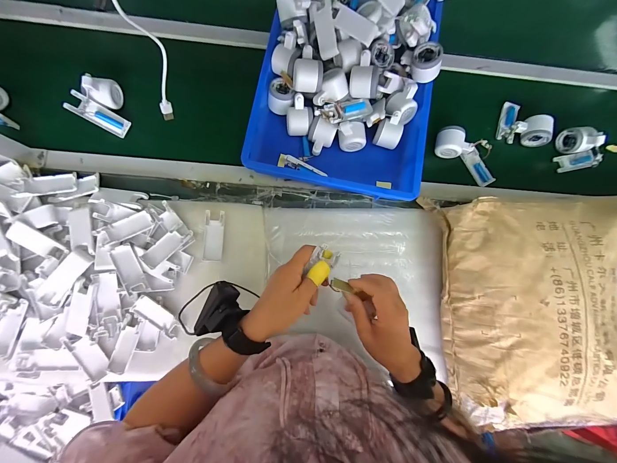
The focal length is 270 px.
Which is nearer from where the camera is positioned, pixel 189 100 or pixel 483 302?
pixel 483 302

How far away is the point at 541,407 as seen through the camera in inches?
20.66

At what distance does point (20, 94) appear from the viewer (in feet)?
1.918

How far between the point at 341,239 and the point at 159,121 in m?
0.545

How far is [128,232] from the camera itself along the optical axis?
532 mm

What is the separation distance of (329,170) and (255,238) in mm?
221

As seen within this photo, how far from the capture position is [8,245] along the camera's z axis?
0.494 meters

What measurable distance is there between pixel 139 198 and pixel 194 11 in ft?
1.936

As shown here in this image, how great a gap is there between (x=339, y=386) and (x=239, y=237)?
36.2cm

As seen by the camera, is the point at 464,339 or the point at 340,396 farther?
the point at 464,339

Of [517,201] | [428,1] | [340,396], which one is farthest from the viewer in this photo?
[428,1]

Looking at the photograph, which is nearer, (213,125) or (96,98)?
(96,98)

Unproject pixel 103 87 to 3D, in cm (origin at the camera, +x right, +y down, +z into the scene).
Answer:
(-41.7, -29.3, 54.6)

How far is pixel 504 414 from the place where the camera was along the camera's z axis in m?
0.484

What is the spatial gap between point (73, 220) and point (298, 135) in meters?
0.481

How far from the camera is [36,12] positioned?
0.581 meters

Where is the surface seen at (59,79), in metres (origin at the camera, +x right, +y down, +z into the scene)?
(-0.583, -0.356, 0.628)

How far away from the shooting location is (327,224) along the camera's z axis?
591 millimetres

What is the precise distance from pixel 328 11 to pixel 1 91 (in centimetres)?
69.8

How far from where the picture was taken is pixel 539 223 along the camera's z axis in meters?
0.517

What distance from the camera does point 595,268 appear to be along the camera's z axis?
49.6 centimetres

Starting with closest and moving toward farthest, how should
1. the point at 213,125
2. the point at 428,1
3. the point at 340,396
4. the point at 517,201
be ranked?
the point at 340,396 < the point at 517,201 < the point at 428,1 < the point at 213,125

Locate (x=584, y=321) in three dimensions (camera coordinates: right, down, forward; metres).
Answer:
(0.490, 0.159, 0.477)
